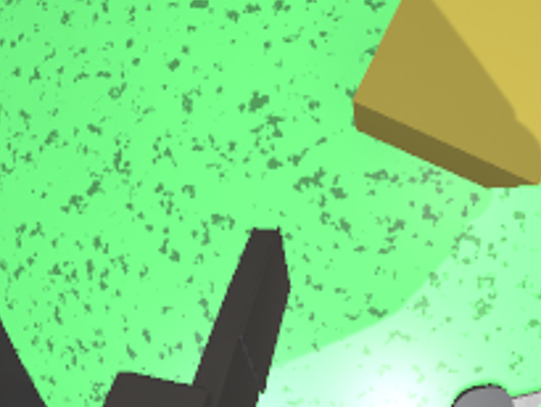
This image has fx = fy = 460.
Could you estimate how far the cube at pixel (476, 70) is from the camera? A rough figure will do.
9 cm
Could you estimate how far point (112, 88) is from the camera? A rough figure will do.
16 cm
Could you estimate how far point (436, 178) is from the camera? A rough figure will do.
13 cm
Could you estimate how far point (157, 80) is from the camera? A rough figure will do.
15 cm
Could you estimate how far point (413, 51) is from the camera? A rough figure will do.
9 cm
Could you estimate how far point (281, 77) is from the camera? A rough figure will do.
14 cm
